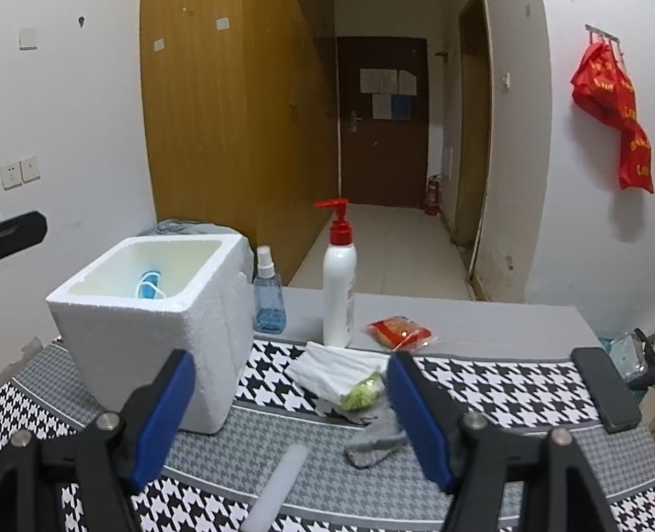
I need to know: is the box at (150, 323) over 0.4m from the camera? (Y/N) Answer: N
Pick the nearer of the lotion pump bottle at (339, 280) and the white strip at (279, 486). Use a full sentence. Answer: Of the lotion pump bottle at (339, 280) and the white strip at (279, 486), the shallower in depth is the white strip.
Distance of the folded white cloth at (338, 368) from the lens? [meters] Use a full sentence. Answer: Relative to the camera, the folded white cloth at (338, 368) sits at a depth of 0.346m.
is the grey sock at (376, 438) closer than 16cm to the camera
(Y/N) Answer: N
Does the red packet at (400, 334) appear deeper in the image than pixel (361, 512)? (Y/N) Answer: Y
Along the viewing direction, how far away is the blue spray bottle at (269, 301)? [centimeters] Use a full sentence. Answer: From the lens, the blue spray bottle at (269, 301) is about 45.5cm away.
